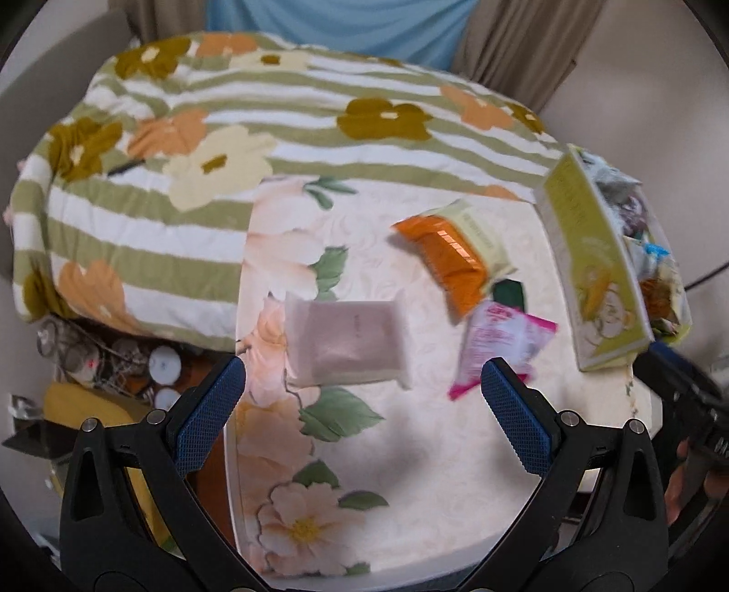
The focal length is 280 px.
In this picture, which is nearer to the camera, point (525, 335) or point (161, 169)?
point (525, 335)

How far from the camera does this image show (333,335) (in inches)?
8.87

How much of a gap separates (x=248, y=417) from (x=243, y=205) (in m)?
0.42

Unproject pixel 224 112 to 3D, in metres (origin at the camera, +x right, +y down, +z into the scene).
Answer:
(-0.378, -0.448, 0.588)

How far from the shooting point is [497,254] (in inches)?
10.09

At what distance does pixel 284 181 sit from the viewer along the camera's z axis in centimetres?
31.0

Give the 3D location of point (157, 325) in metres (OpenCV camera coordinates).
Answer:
(-0.404, 0.091, 0.430)

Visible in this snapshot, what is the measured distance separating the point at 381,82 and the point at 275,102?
1.154 ft

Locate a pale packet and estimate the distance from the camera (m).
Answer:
(348, 342), 0.225 m

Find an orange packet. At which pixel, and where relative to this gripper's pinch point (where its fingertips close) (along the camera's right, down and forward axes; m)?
[451, 260], offset (0.081, -0.052, 0.126)

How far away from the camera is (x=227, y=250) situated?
459 millimetres

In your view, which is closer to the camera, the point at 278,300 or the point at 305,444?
the point at 305,444

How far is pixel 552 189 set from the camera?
34.3cm

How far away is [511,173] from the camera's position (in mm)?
720

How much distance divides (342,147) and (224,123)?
32.4cm

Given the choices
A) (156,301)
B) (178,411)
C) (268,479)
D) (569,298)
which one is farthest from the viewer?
(156,301)

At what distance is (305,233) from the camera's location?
278 millimetres

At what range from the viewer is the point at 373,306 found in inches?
9.58

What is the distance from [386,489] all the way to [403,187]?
0.34m

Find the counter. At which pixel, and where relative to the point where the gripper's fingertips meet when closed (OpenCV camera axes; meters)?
(433,456), offset (0.061, 0.124, 0.080)
